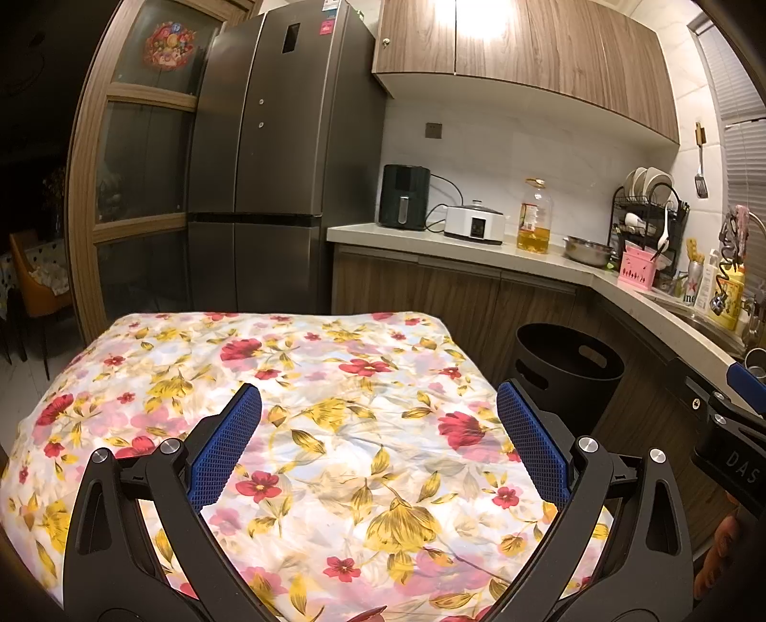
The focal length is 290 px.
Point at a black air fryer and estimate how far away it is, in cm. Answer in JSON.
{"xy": [405, 184], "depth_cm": 123.0}
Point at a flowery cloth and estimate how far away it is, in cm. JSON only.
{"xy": [378, 495], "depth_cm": 24.4}
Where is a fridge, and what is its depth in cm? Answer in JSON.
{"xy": [286, 162], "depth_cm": 88.5}
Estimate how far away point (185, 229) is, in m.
1.162
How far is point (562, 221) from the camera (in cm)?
127.1
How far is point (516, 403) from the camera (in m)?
0.093
